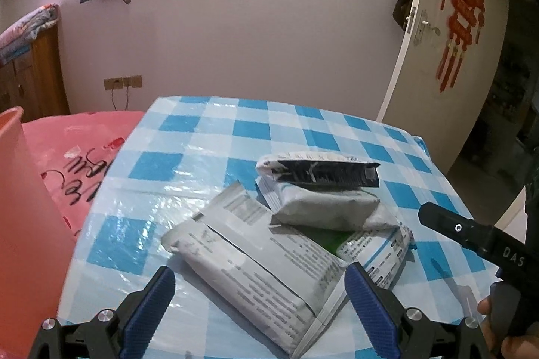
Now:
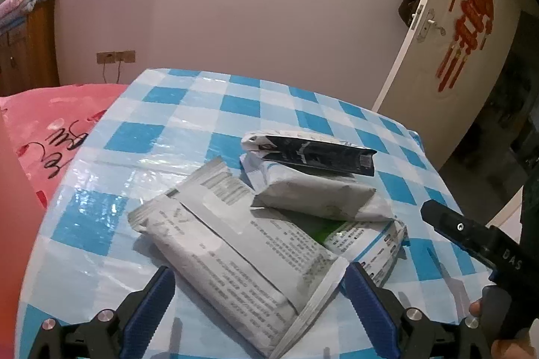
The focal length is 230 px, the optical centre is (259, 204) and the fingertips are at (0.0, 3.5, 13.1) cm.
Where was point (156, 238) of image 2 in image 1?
[187, 257]
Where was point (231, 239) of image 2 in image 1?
[254, 254]
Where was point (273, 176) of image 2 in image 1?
[286, 196]
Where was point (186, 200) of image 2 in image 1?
[211, 222]
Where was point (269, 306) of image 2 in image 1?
[290, 310]
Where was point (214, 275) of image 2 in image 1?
[241, 285]
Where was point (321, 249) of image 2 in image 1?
[333, 258]
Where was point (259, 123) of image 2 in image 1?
[270, 146]
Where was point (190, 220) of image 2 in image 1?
[217, 239]
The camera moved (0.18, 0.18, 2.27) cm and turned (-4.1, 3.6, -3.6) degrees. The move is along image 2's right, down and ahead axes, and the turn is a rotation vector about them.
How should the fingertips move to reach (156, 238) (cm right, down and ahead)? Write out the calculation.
Match in image 1: (187, 257)
Lens distortion: too large to triangulate
Depth by eye ≈ 13.7 cm
Right of the camera ≈ -6.7 cm
Down from the camera ≈ 2.2 cm
From the fingertips = (right, down, depth) - fingertips = (-6.7, 2.2, 13.7) - (0.0, 3.5, 13.1) = (-6.7, -1.3, 0.6) cm
Between the fingers? no
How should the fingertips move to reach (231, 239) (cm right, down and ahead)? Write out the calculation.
Match in image 1: (254, 254)
Lens distortion: small
With the camera's turn undone = (254, 254) rotated by (4.1, -3.6, 3.6) degrees = (237, 236)
Parallax in x = 237 - 231 = 6 px, too small to triangulate
Depth by eye ≈ 14.4 cm
Right of the camera = (x - centre x) * depth / focal length = (231 - 259) * 14.4 / 230 = -1.8 cm
Down from the camera = (y - centre y) * depth / focal length = (239 - 204) * 14.4 / 230 = 2.2 cm
From the fingertips = (right, down, depth) - fingertips = (-1.8, 2.2, 14.4) - (0.0, 3.5, 13.1) = (-1.8, -1.3, 1.3) cm
Between the fingers? no
